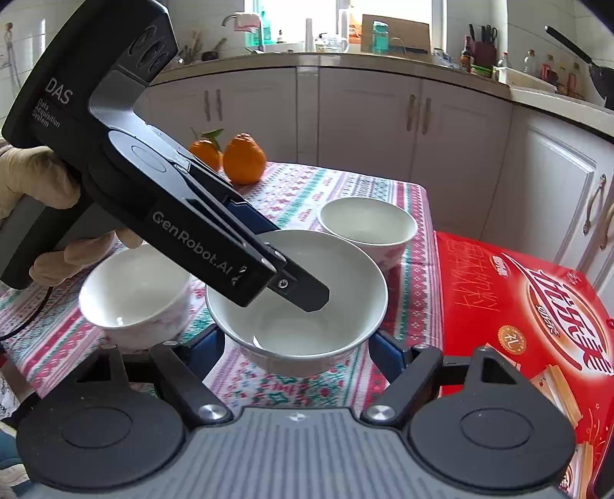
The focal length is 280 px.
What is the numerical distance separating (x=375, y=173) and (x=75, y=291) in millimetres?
1075

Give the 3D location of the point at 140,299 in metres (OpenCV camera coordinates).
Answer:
(-0.160, 0.036, 0.259)

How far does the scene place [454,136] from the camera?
0.886 m

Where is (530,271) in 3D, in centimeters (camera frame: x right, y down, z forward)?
(35.0, 1.2, 32.5)

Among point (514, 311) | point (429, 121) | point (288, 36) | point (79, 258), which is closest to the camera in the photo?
point (79, 258)

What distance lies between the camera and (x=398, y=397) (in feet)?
0.207

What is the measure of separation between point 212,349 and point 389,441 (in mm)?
91

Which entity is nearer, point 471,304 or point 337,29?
point 471,304

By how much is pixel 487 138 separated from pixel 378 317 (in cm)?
110.4

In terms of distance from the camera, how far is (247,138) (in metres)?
0.468

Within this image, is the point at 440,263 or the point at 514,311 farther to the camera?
the point at 440,263

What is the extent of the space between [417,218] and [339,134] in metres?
0.750

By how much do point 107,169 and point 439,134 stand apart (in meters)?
1.120

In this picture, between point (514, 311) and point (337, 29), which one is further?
point (337, 29)

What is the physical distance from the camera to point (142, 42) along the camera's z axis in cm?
8.1

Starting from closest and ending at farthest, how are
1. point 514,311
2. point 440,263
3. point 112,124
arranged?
point 112,124
point 514,311
point 440,263

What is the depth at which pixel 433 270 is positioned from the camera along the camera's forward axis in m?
0.319

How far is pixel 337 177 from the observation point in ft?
1.780

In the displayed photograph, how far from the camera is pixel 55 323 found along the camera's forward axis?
23.6 centimetres

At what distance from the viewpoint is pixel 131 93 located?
119 mm

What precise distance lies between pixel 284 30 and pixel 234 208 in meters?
1.638

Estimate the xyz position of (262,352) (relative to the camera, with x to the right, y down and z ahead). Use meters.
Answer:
(-0.015, 0.038, 0.118)

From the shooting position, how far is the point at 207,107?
3.533ft
